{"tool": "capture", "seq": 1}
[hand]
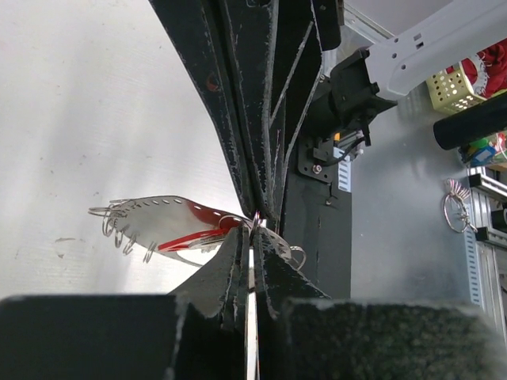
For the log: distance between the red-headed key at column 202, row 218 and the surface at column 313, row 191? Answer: around 37.7 cm
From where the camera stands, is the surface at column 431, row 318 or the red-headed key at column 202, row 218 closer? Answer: the surface at column 431, row 318
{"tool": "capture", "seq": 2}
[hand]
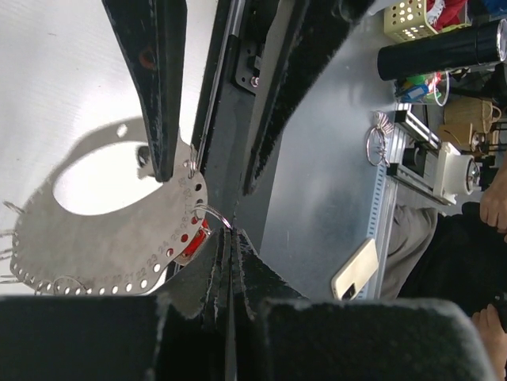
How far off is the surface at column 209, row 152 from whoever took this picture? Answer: around 43.5 cm
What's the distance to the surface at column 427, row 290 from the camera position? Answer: around 96.4 cm
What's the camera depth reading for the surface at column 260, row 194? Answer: around 50.4 cm
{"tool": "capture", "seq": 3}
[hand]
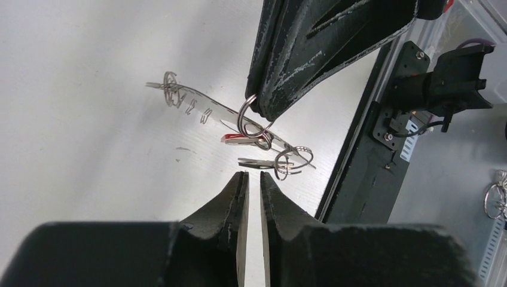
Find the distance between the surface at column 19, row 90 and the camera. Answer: around 27.5 cm
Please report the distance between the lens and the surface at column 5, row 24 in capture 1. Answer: around 36.2 cm
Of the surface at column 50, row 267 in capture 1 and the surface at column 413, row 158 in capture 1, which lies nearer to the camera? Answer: the surface at column 50, row 267 in capture 1
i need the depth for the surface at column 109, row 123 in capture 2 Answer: around 33.9 cm
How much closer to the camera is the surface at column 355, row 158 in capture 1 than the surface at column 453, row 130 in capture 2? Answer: 271.0 cm
